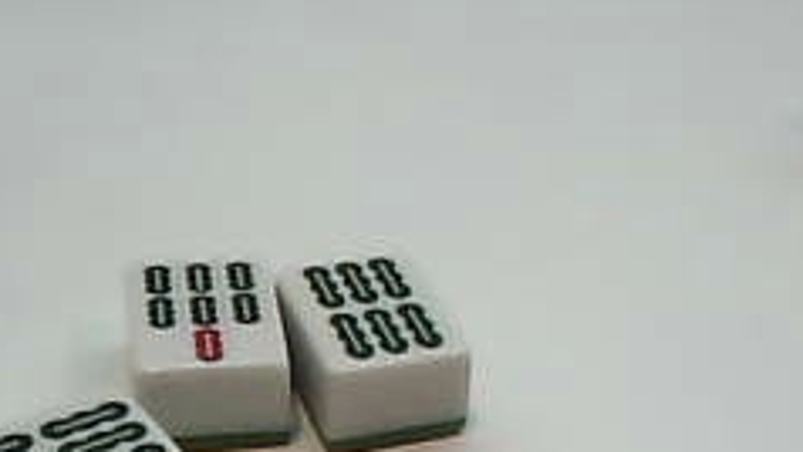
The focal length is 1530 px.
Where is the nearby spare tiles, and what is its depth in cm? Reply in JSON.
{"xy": [194, 399], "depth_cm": 31.9}
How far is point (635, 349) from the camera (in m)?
0.371
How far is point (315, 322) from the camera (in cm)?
33.1
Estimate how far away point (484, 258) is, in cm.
40.0
